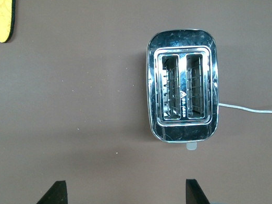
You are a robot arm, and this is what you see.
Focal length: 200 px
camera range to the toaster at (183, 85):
44 centimetres
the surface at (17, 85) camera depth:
64 centimetres
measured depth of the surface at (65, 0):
62 centimetres
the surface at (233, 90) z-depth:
61 centimetres
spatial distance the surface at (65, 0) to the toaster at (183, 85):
46 centimetres
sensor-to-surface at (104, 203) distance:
64 centimetres
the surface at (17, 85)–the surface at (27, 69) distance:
6 centimetres
